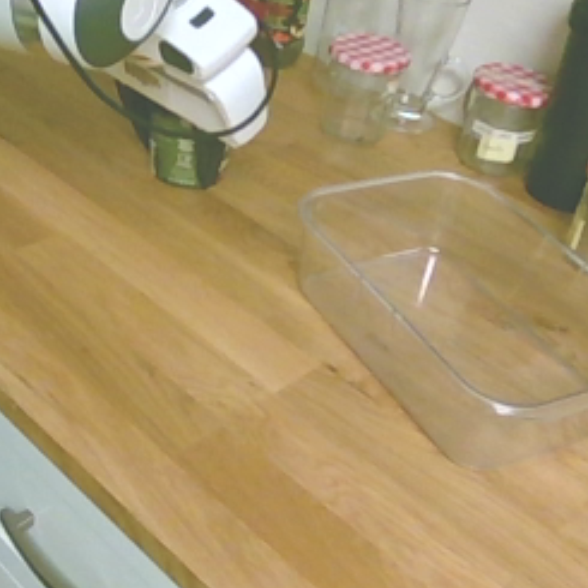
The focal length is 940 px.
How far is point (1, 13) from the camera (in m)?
0.603
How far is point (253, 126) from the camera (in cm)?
74.6
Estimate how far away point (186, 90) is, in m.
0.750
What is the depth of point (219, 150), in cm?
82.6
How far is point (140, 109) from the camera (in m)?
0.854
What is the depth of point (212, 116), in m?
0.748
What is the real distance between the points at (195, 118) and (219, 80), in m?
0.070
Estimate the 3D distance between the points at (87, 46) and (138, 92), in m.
0.246
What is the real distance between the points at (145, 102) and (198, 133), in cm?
7.9
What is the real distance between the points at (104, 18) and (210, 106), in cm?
17.4
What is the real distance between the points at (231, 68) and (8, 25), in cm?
18.1
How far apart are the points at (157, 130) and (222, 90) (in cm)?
19.3
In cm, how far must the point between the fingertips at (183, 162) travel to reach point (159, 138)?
3.5
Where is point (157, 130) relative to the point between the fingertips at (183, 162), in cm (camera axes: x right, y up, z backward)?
-2.5, 3.0, -0.2
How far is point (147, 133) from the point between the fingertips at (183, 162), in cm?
4.3
